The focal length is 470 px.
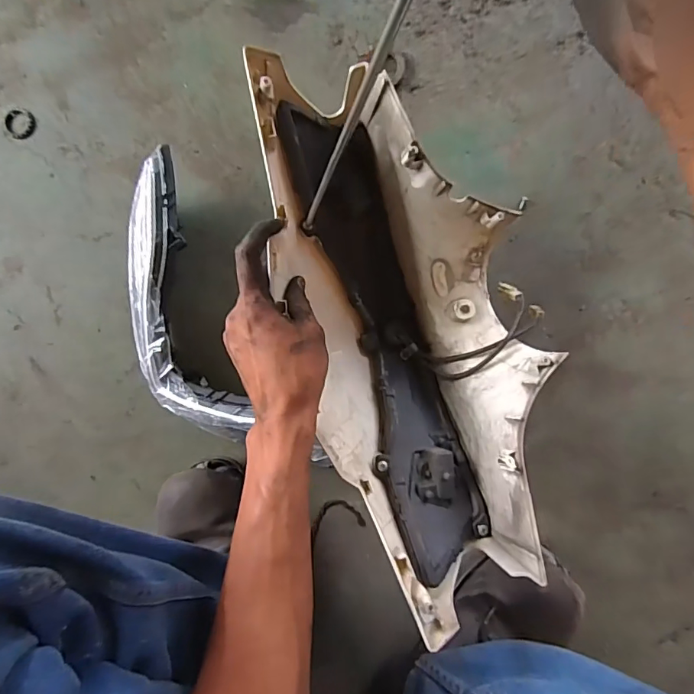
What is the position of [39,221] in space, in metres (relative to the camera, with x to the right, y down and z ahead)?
(-0.375, -0.153, 0.573)

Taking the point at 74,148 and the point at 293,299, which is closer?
the point at 293,299

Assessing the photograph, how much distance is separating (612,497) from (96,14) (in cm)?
84.3

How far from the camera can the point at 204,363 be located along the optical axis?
0.551m

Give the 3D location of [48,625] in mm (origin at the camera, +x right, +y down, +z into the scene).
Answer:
(-143, 134, 226)

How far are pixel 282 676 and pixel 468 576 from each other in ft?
0.936

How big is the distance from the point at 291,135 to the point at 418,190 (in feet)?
0.389

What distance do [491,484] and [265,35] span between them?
560 millimetres

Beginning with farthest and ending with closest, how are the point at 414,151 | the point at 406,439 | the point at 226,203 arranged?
1. the point at 226,203
2. the point at 406,439
3. the point at 414,151

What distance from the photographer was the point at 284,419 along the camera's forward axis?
352 mm

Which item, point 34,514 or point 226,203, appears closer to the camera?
point 34,514

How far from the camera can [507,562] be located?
379mm

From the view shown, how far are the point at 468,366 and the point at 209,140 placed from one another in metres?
0.407

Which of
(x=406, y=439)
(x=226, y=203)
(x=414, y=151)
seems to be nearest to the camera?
(x=414, y=151)

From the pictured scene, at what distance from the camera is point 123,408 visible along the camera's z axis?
572mm

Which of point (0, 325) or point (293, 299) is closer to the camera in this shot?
point (293, 299)

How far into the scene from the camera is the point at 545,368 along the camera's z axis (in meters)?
0.404

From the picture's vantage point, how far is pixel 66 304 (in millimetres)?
574

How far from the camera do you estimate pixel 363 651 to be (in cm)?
54.5

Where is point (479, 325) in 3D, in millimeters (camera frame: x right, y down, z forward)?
(131, -22, 466)

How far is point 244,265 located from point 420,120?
12.95 inches

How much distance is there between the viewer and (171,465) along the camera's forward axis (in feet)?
1.848

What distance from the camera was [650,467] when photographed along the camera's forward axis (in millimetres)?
536
